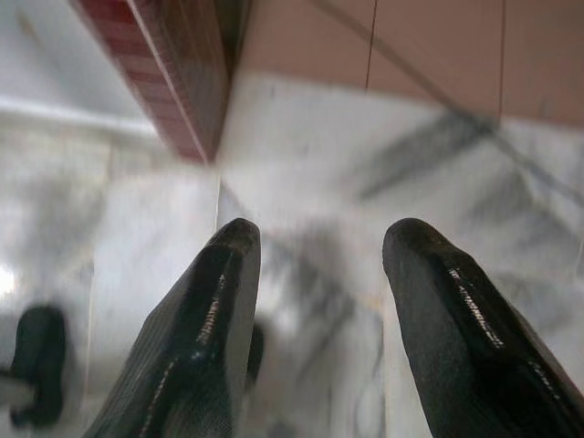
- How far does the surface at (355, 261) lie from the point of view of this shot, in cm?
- 68.7 centimeters
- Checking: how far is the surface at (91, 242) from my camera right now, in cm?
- 66.5 centimeters
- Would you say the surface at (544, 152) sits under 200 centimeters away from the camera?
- yes
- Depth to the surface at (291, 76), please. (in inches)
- 31.4 inches
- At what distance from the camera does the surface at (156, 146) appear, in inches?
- 27.7 inches
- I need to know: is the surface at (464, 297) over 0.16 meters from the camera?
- no
